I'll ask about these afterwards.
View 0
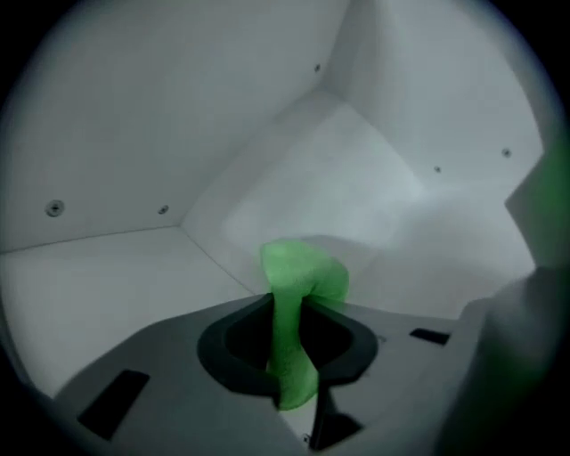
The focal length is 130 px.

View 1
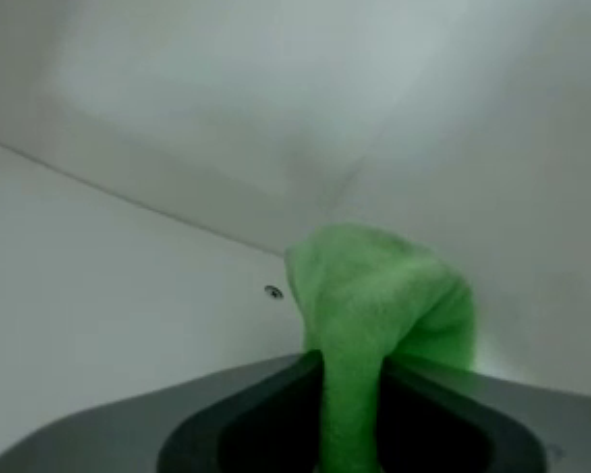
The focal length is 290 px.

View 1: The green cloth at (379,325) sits 10.0 cm from the camera.
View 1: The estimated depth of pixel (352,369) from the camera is 9.7 cm.
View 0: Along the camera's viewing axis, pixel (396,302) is 21.5 cm out.
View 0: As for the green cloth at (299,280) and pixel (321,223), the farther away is pixel (321,223).
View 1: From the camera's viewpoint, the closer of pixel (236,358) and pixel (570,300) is pixel (570,300).
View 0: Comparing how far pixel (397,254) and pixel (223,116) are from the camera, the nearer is pixel (223,116).
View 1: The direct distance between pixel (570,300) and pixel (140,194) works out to 27.4 cm.
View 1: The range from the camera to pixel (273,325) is 18.1 cm.
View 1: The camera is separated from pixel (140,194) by 21.5 cm.
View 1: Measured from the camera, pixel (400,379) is 8.1 cm away.
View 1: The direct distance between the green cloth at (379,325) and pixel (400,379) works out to 2.3 cm.
